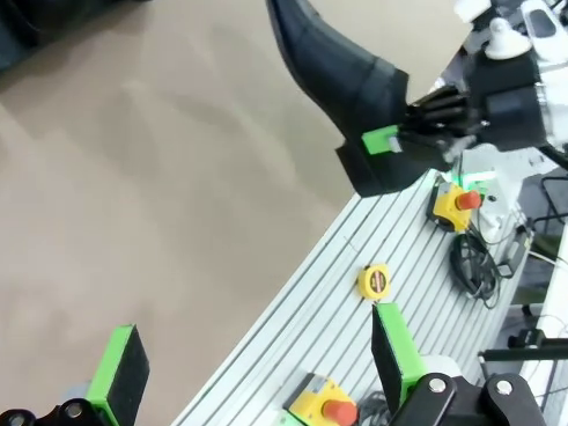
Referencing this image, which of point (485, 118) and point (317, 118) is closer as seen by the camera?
point (485, 118)

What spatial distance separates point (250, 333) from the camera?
60.7 centimetres

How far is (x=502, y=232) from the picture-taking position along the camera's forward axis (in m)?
0.98

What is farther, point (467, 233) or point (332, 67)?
point (467, 233)

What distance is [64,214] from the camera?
1.218ft

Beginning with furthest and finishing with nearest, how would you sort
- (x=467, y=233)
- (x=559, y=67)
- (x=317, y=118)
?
(x=467, y=233) → (x=317, y=118) → (x=559, y=67)

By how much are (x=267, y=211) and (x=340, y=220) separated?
262mm

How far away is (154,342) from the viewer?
15.67 inches

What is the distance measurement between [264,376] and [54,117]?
463 mm

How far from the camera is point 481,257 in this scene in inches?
34.90

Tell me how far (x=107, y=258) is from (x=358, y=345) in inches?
18.90

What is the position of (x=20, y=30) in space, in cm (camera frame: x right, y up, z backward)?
(-23.8, 16.7, -30.4)

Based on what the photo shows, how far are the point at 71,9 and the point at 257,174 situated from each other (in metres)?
0.28

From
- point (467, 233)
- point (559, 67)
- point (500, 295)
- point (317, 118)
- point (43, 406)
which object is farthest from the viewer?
point (500, 295)

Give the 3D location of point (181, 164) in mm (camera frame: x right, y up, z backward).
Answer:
(-112, 52, -446)

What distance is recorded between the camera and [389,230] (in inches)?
30.93

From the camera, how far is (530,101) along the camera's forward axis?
0.947 ft

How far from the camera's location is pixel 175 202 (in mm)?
435

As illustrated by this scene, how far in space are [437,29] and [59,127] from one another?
74.2 cm

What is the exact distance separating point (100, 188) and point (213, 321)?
7.23 inches

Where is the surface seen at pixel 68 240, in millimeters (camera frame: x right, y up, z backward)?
(-208, -27, -370)

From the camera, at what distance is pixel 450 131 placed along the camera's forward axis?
1.096 feet
